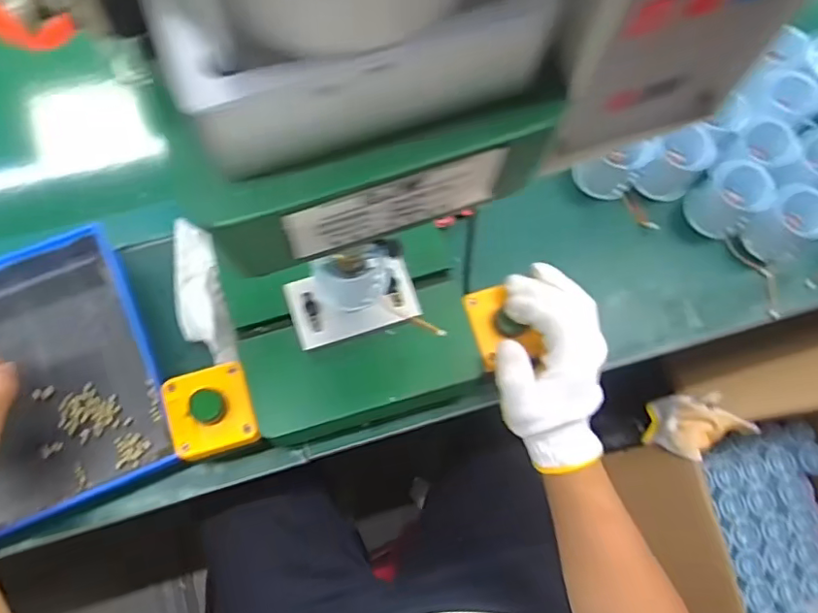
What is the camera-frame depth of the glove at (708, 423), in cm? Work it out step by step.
Edges: (647, 428), (760, 431)
Real span parallel to the image plane ≈ 16.7 cm
Span in the image = sqrt((760 - 647)^2 + (431 - 428)^2) = 113 px
Focal length ≈ 560 px
Distance = focal length * real span / span in the image = 560 * 16.7 / 113 = 82.8 cm
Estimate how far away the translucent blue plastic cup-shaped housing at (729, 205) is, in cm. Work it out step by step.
Edges: (691, 228), (764, 167)
Real span parallel to the image plane ≈ 9.1 cm
Span in the image = sqrt((764 - 691)^2 + (228 - 167)^2) = 95 px
Distance = focal length * real span / span in the image = 560 * 9.1 / 95 = 53.6 cm
